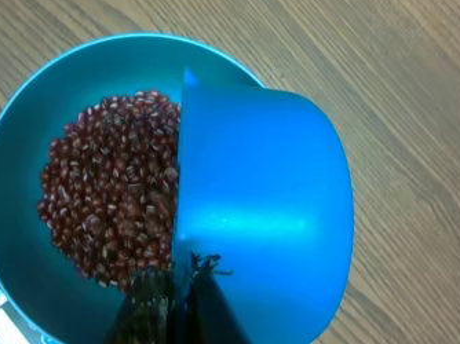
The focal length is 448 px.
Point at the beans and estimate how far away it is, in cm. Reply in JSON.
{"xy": [107, 198], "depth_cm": 27.2}
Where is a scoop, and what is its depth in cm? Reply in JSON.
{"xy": [268, 212], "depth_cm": 10.1}
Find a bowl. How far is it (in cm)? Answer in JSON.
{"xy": [12, 205], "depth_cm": 24.8}
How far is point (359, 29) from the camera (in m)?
0.36
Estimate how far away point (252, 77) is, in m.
0.23
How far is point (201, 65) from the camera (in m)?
0.25
